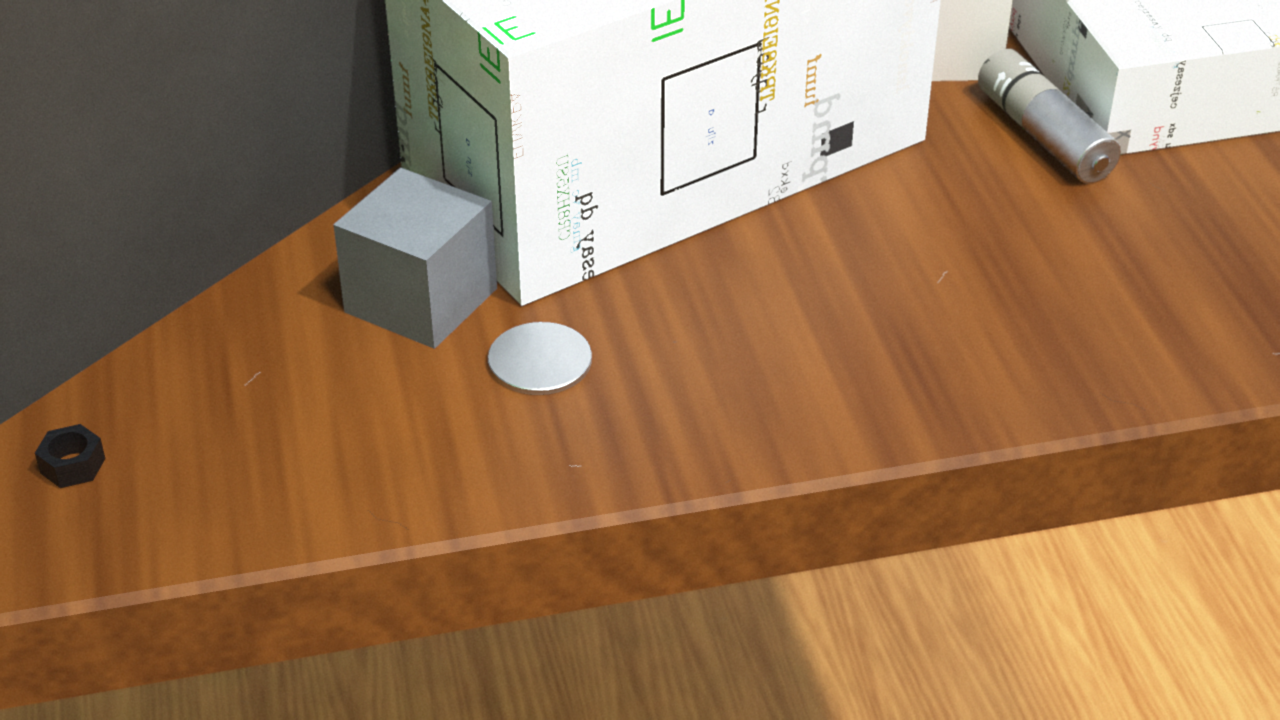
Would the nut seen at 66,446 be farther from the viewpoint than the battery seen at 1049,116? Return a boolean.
false
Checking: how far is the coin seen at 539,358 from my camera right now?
48.0 cm
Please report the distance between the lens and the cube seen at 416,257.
47.0 cm
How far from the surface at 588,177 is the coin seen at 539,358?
4.6 cm
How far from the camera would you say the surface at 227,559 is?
43.3 cm
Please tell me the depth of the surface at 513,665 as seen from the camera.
123.0 cm
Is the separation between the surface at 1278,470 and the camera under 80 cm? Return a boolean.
true
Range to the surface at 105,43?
44.3 cm
